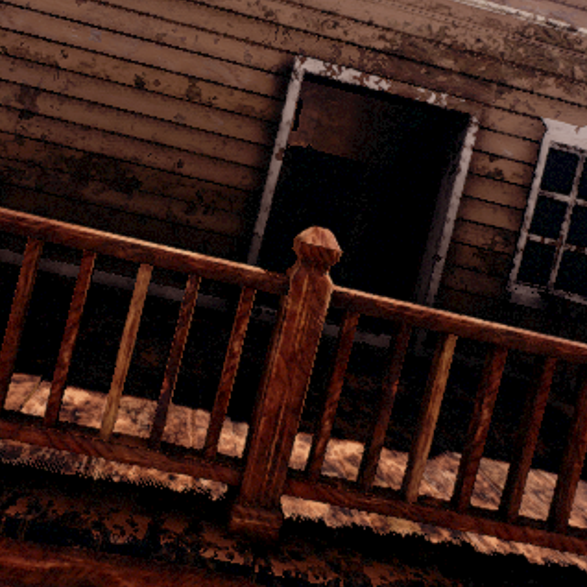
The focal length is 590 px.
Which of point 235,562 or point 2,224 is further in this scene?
point 235,562

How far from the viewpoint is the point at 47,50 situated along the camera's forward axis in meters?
4.61

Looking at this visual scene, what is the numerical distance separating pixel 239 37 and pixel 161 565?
4148 millimetres

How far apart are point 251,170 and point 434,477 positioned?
9.55ft

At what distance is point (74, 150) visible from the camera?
4.83 m

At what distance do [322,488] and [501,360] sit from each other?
817mm

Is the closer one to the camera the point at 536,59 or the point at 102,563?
the point at 102,563

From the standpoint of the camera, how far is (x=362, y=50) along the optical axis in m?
5.07

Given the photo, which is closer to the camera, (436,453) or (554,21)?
(436,453)

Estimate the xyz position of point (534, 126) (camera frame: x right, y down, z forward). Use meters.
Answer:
(2.20, -1.57, 5.48)

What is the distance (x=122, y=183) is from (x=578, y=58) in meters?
4.31

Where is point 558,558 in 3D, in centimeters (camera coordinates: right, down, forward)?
(109, 107, 284)

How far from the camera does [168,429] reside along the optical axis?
2.93m

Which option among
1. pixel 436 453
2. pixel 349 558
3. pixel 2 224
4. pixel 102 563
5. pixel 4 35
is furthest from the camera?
pixel 4 35

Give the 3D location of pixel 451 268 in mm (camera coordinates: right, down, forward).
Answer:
(1422, -277, 5626)

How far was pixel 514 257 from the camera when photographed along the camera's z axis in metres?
5.65

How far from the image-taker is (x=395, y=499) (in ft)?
7.91

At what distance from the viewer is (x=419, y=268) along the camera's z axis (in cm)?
572

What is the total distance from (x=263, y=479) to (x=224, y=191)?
130 inches

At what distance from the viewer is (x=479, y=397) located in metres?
2.44

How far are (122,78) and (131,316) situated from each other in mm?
3404

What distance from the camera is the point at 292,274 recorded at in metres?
2.16

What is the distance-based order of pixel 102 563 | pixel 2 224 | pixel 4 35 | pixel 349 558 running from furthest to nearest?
pixel 4 35
pixel 349 558
pixel 102 563
pixel 2 224
